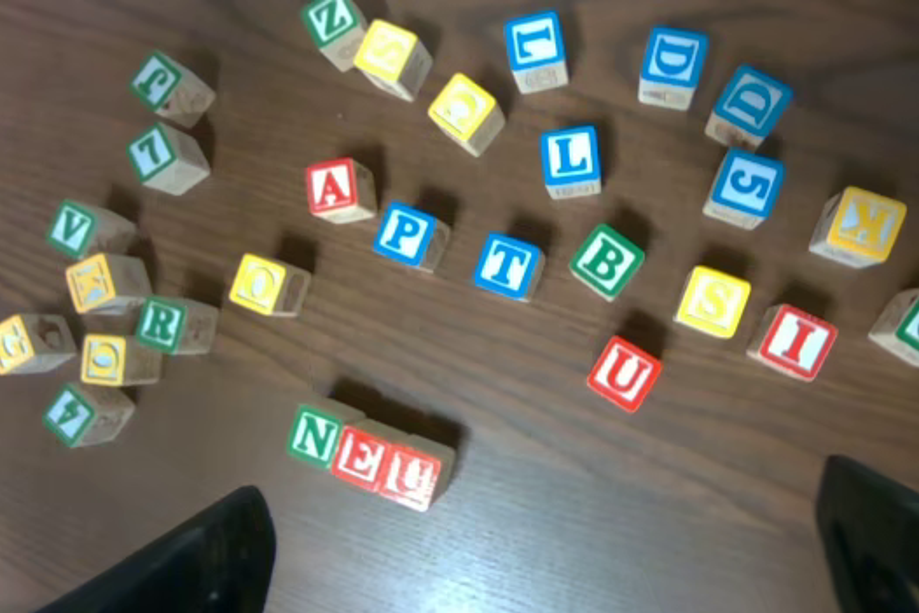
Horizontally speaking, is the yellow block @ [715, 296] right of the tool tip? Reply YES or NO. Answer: YES
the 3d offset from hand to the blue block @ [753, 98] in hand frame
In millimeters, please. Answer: 116 mm to the right, 50 mm up, 240 mm forward
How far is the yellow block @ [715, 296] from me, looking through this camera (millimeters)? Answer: 291 mm
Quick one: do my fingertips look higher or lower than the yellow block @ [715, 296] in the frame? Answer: lower
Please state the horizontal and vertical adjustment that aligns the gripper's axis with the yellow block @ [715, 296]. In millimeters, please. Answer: 96 mm to the right, 43 mm down
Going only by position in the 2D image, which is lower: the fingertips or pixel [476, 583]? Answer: pixel [476, 583]
